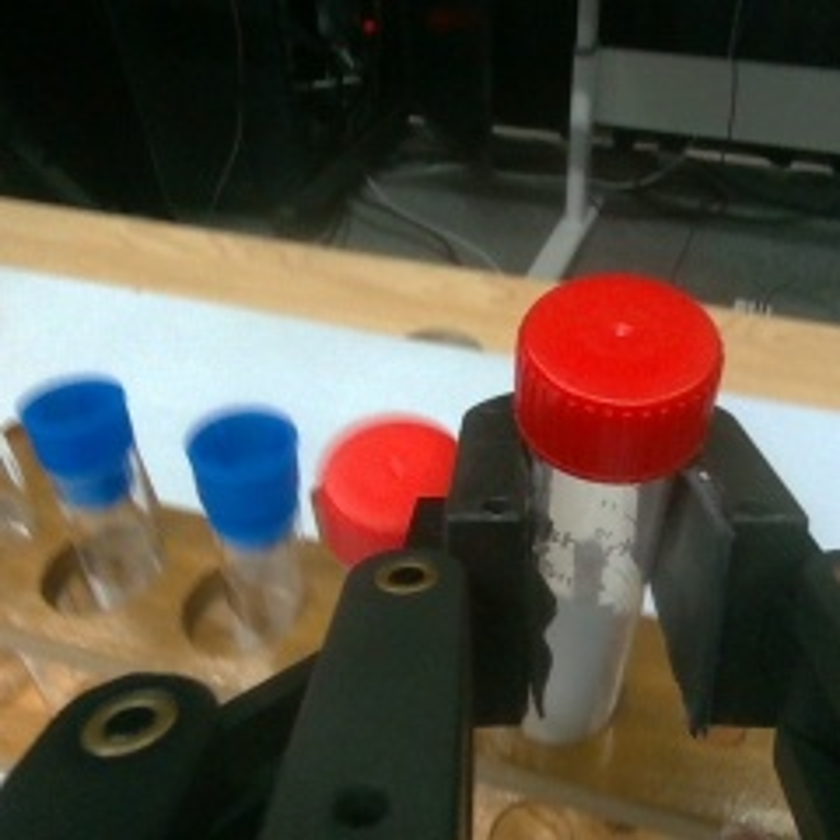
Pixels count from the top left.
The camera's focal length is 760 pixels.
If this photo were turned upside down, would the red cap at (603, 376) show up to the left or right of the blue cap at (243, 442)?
Left.
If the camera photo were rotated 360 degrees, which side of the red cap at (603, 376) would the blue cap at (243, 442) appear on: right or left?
Left.
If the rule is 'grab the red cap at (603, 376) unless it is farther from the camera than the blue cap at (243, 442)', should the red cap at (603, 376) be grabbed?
Yes.
